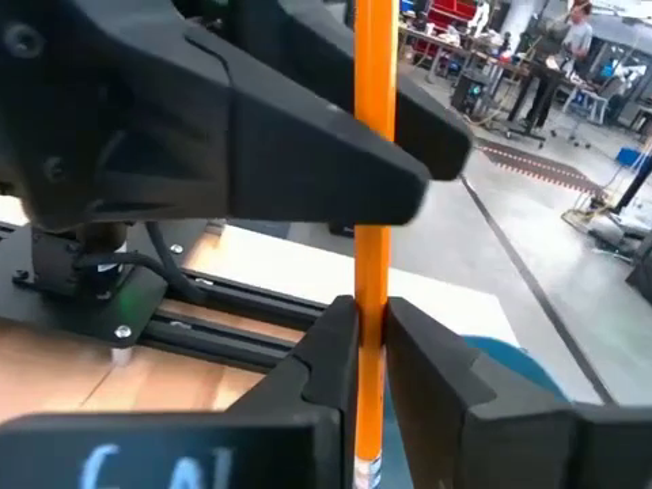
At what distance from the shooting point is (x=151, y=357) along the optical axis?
0.307 meters

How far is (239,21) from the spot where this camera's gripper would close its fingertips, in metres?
0.086

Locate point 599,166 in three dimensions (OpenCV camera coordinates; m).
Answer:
(3.050, -0.870, 4.806)

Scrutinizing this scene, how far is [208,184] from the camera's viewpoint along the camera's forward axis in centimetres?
9.1

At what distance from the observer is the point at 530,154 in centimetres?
506.8

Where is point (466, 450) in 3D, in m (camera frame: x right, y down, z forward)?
(0.019, 0.028, 0.060)

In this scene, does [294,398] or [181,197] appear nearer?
[294,398]

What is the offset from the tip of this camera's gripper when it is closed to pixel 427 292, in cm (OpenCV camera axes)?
(9.7, 3.4, 36.6)

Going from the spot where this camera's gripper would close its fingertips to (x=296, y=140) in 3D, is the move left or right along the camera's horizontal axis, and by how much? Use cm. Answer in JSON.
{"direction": "left", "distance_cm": 1.8}

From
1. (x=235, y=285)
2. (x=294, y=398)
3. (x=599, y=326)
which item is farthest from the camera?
(x=599, y=326)

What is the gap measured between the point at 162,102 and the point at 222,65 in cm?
1.4

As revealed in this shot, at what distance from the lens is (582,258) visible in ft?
9.953

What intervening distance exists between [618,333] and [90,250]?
2691mm

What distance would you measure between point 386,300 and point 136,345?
0.865 feet

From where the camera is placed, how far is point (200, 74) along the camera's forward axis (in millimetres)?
78

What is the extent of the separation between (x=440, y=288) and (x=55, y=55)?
0.454 metres

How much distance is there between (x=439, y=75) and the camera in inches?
216.25

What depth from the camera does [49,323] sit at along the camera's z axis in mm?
277

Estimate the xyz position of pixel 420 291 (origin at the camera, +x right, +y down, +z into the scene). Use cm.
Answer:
(10.2, 5.0, 47.4)

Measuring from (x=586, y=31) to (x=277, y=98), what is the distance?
5.980 meters

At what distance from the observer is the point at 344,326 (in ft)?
0.284

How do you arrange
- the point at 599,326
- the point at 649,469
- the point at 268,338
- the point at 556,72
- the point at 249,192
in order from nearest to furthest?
the point at 649,469 → the point at 249,192 → the point at 268,338 → the point at 599,326 → the point at 556,72

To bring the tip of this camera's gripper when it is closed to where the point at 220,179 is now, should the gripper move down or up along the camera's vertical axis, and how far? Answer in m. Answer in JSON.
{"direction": "up", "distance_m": 0.031}

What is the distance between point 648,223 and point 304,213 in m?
4.288

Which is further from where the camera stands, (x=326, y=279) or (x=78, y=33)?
(x=326, y=279)

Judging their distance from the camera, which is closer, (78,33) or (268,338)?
(78,33)

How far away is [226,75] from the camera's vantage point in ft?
0.260
